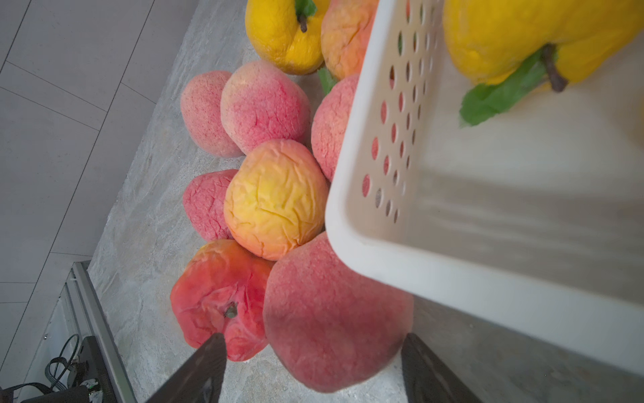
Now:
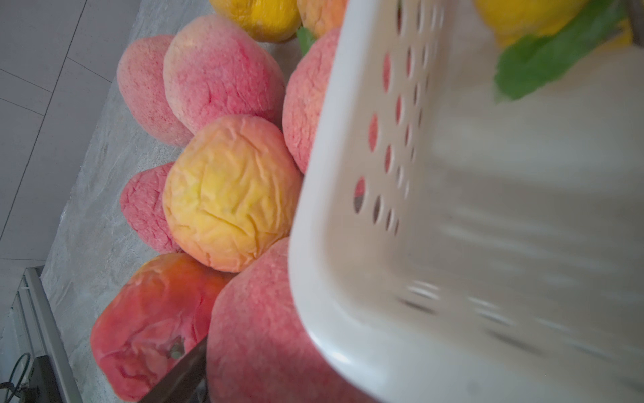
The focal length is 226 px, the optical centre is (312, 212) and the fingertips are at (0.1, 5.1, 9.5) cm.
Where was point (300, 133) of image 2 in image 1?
[327, 147]
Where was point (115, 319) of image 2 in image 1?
[190, 284]
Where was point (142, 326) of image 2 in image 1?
[210, 290]
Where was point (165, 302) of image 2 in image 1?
[227, 274]
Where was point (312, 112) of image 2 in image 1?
[335, 132]
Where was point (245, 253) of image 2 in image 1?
[291, 239]
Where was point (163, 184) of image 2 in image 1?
[222, 193]
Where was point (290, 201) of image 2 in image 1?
[321, 197]
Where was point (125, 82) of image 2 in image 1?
[188, 107]
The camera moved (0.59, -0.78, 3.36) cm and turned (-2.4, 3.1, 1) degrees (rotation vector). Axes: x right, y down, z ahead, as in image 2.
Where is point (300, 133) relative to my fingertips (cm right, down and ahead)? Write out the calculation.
Match in image 1: (327, 147)
Lens distortion: small, but non-square pixels can throw off triangulation
Estimated depth ≈ 9.0 cm
Right of the camera ≈ -0.5 cm
Down from the camera ≈ -2.9 cm
Offset = (right, down, depth) - fingertips = (-0.5, -2.9, 9.0) - (0.1, 5.1, 9.5) = (-0.6, -8.0, -0.5) cm
Would closing now pinch that exact spot? no
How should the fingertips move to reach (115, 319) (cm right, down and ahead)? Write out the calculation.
Match in image 1: (190, 284)
Lens distortion: small
With the camera's turn undone = (190, 284) rotated by (2.4, -3.1, -1) degrees = (177, 278)
Disparity in x = 177 - 115 = 62 px
Pixels from centre = 177 - 312 = -135 px
Depth = (focal length · move right - pixels from centre · move ahead) / disparity = (226 · 0.59 - (-135) · 3.36) / 62 = (133.34 - (-453.6)) / 62 = 586.94 / 62 = 9.5 cm
Right of the camera ≈ -8.3 cm
Down from the camera ≈ 4.2 cm
Offset = (right, down, depth) - fingertips = (-8.3, 4.2, 9.5) - (0.1, 5.1, 9.5) = (-8.4, -0.9, 0.0) cm
Would closing now pinch that exact spot? no
